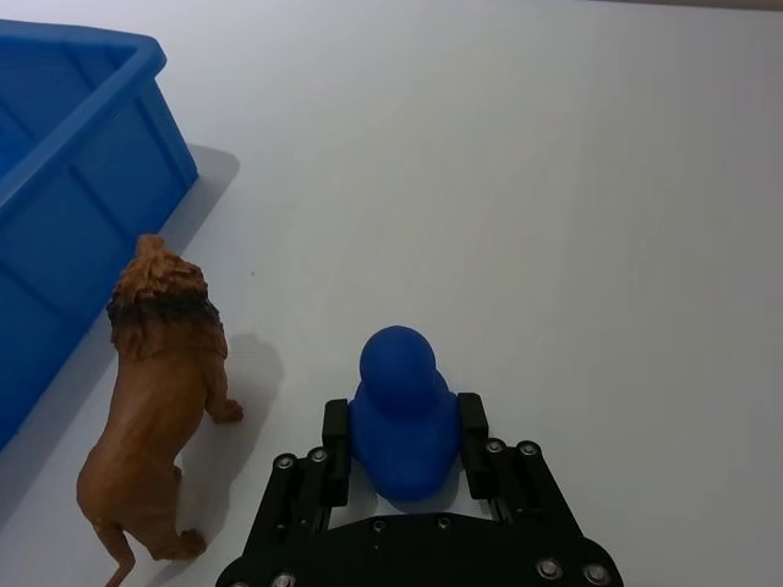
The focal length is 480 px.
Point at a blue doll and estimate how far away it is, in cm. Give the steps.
Position in the image: (395, 363)
Edge pixels: (405, 327), (405, 503)
Size in the image = 503 - 327 = 176 px
Real size ≈ 5.6 cm
Distance from the camera = focal length · real size / size in the image = 480 · 5.6 / 176 = 15.3 cm
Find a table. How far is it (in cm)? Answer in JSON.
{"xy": [589, 184], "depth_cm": 24.6}
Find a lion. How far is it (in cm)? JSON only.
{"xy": [157, 402], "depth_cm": 14.2}
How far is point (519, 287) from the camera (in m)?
0.214
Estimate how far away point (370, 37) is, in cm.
34.2
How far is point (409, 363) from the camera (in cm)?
15.0
